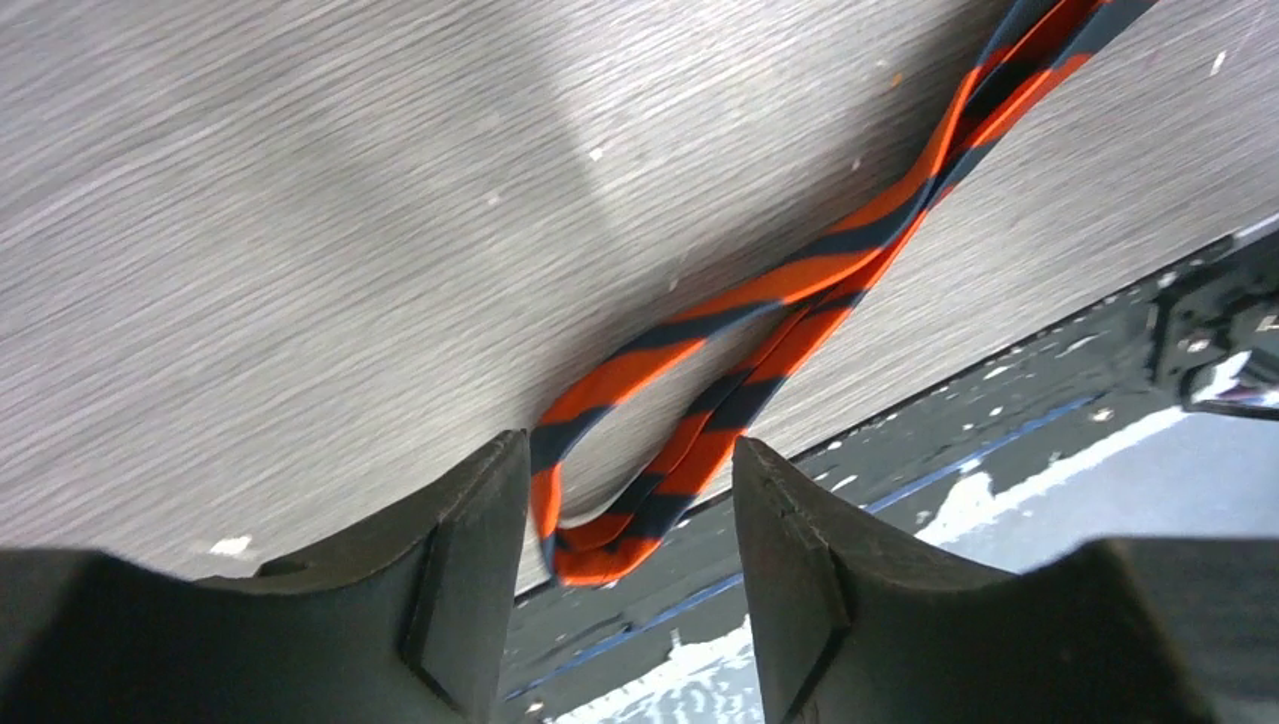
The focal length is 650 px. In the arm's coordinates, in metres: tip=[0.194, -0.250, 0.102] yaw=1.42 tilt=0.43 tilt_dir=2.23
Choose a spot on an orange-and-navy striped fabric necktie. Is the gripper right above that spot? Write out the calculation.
Orange-and-navy striped fabric necktie: pixel (1050, 33)
Spot straight below the gripper: (550, 283)
Error right in the image ≈ 0.168 m
Error up in the image ≈ 0.074 m
Image right, in the arm's axes = (cos(yaw), sin(yaw)) = (cos(1.42), sin(1.42)) = (0.150, 0.989)
Image up, in the arm's axes = (-sin(yaw), cos(yaw)) = (-0.989, 0.150)
Move = error right × image right + error up × image up = 0.168 × (0.150, 0.989) + 0.074 × (-0.989, 0.150) = (-0.048, 0.177) m
Target = tip + move = (0.194, -0.250) + (-0.048, 0.177) = (0.146, -0.073) m
Distance to move = √((-0.048)² + 0.177²) = 0.183 m
Lined up (within 0.02 m)? 0.183 ≥ 0.02, so no
